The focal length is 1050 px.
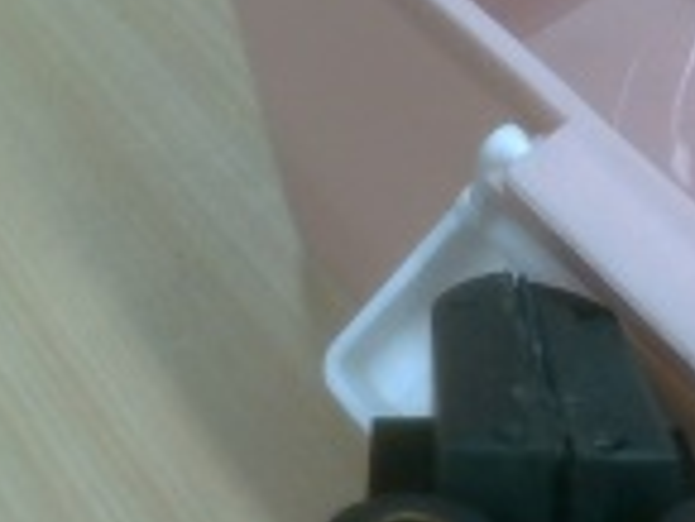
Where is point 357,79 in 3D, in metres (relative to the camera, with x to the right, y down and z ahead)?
(0.002, -0.023, 0.135)

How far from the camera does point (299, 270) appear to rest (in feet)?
0.78

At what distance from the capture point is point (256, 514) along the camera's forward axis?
21.2cm

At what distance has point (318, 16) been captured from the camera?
0.13 m

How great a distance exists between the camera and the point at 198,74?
0.876 feet

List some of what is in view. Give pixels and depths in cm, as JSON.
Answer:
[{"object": "white latch", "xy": [395, 337], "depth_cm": 9.5}]

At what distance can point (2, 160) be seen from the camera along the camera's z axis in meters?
0.26

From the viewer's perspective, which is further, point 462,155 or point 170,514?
point 170,514

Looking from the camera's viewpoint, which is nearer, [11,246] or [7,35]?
[11,246]

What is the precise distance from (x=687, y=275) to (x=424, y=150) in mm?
44

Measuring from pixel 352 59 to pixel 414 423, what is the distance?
0.193 ft

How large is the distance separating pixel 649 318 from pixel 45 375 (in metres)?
0.17

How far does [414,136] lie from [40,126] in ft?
0.53

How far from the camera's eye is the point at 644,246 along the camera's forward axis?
8.8 centimetres

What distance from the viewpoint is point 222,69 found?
0.876 ft

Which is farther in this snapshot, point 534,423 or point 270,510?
point 270,510

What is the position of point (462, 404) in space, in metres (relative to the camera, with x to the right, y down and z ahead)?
(0.009, 0.011, 0.077)

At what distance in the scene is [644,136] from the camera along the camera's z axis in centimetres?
24.7
